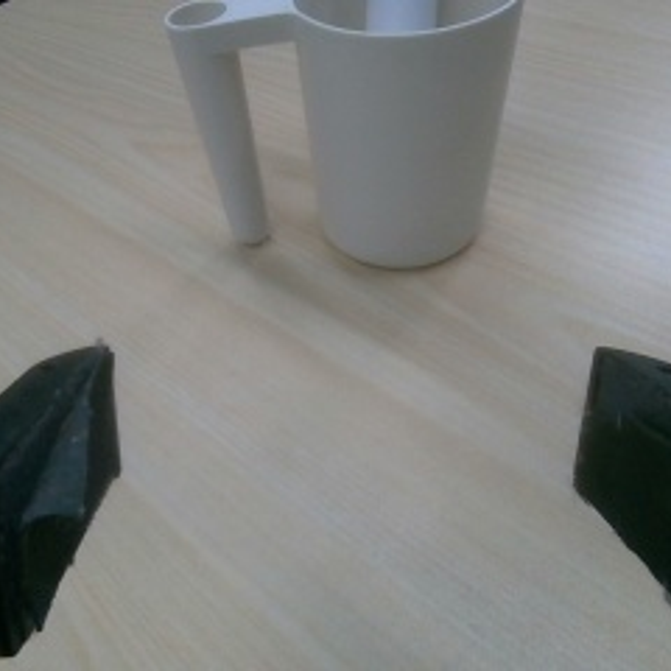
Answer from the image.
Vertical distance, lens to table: 180 mm.
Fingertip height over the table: 88 mm.
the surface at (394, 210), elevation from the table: 33 mm.
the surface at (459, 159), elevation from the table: 51 mm.
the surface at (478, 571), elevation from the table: 0 mm.
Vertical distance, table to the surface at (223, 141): 55 mm.
